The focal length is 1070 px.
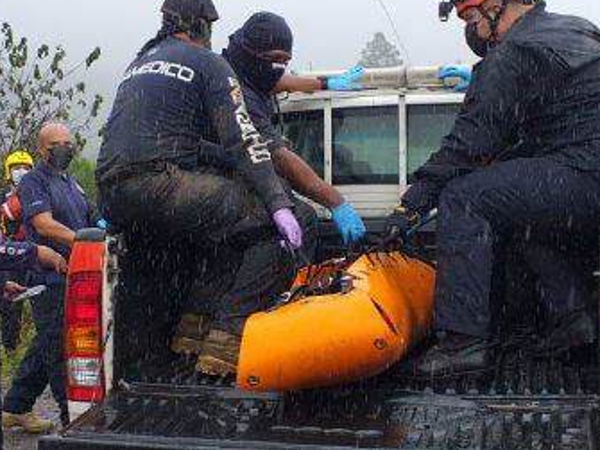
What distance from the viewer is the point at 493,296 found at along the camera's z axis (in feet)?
14.7

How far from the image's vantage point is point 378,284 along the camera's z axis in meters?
3.88

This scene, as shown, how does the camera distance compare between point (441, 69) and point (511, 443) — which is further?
point (441, 69)

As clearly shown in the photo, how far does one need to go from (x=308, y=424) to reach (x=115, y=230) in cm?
120

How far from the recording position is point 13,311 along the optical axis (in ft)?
30.7

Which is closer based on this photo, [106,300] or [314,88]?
[106,300]

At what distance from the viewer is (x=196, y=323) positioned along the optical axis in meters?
4.61

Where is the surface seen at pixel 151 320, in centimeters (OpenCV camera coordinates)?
(-61, 39, 441)

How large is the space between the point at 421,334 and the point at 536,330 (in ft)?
1.98

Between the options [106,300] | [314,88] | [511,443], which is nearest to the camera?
[511,443]

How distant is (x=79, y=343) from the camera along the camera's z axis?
405cm

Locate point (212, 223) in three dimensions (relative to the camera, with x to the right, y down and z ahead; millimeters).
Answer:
(-348, -7, 4268)

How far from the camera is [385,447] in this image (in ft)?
10.9

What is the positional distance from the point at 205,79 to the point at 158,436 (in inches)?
60.2

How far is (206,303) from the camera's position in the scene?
15.1ft

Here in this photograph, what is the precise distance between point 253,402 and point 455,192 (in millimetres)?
1130

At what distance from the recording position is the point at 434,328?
4077 mm

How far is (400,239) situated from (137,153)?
1.10m

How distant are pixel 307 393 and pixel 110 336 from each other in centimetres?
81

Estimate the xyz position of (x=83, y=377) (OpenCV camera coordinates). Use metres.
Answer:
(-0.82, 0.58, 4.07)

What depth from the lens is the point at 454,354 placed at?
3.97 m

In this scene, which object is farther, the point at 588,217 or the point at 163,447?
the point at 588,217

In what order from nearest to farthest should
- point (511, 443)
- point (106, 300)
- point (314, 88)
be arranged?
point (511, 443) < point (106, 300) < point (314, 88)
